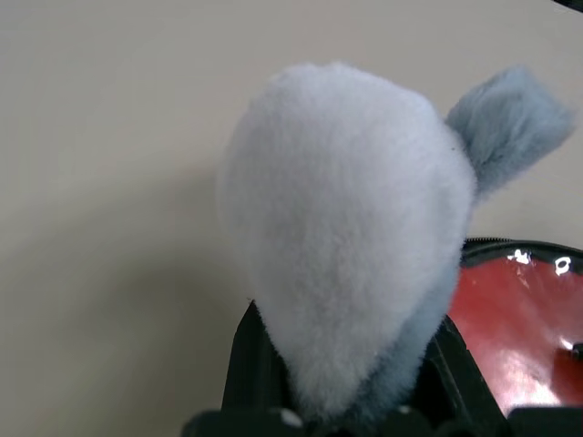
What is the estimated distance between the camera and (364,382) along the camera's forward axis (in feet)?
0.197

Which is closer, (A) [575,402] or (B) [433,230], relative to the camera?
(B) [433,230]

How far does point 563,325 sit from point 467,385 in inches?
4.38

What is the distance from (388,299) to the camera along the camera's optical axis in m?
0.060

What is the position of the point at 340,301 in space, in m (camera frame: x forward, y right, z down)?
(0.061, 0.008, 0.014)

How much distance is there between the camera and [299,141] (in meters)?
0.066

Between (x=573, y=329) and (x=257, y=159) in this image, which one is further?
(x=573, y=329)

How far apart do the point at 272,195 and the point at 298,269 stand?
0.015 meters

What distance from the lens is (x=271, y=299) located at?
0.217 feet

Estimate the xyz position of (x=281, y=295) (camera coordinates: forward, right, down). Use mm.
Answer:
(65, -2, 13)

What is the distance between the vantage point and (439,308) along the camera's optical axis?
65 millimetres

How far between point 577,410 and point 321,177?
0.052m

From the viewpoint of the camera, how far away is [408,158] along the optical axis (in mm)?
64

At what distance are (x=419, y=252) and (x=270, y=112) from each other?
3.9cm

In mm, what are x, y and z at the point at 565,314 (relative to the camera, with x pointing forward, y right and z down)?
(140, 109, 37)

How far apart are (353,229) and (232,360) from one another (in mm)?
32

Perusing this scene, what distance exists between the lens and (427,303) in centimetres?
6.3

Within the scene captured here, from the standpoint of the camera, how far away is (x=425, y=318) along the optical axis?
63 millimetres

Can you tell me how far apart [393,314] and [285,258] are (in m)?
0.021

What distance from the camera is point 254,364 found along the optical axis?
6.3 centimetres

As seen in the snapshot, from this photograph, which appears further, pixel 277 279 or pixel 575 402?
pixel 575 402
